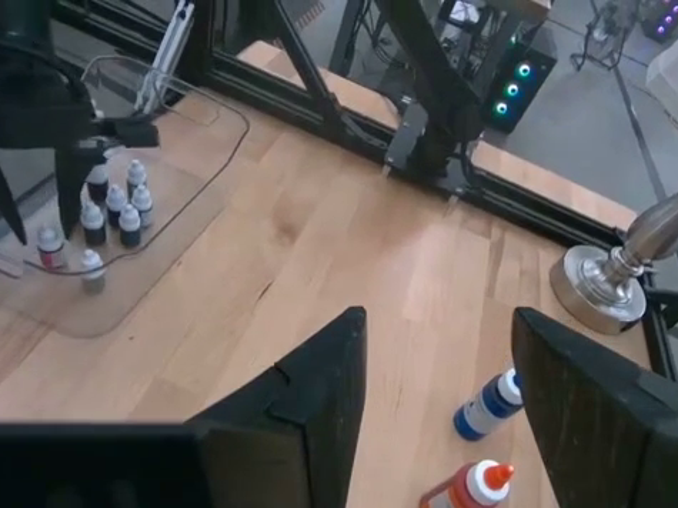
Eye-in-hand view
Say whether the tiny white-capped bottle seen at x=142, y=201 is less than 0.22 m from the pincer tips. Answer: Nope
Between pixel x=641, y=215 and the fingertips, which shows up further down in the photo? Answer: The fingertips
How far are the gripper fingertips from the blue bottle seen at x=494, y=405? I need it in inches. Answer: 12.7 in
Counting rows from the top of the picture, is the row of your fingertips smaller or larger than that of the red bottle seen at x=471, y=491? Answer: Smaller
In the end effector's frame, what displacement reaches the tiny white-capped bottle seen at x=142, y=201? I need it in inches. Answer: 10.0 in to the left, 2.2 in down, 13.8 in forward
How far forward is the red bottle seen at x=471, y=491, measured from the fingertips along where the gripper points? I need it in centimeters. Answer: 14.9 cm
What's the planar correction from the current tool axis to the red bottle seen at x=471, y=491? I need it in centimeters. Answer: 4.8 cm to the right, 21.4 cm down
